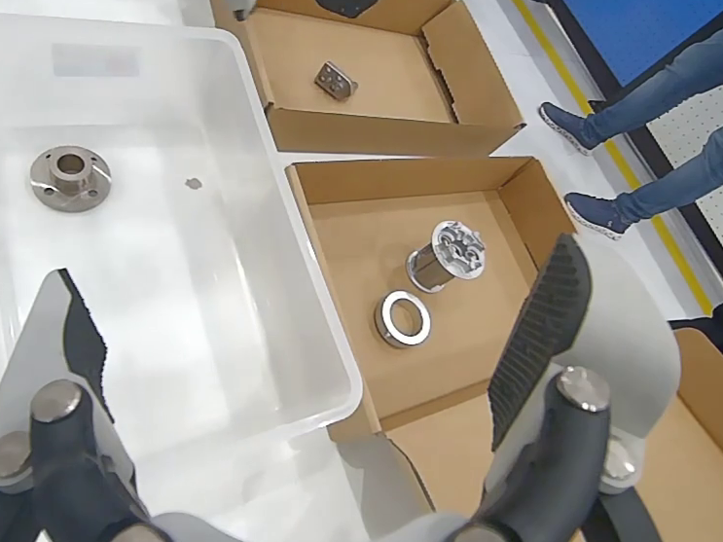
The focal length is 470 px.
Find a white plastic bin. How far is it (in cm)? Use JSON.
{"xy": [196, 272], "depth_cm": 36.1}
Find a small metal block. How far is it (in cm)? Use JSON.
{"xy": [330, 80], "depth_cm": 50.7}
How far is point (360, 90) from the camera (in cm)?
53.8
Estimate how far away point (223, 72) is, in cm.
37.5
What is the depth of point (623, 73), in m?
1.889
